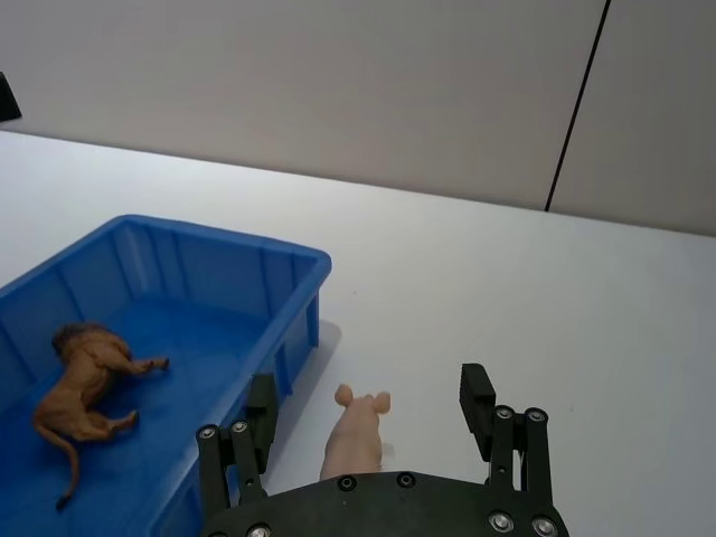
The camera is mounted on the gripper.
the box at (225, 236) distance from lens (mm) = 323
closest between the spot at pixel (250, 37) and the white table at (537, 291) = white table at (537, 291)
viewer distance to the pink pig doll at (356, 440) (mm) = 216
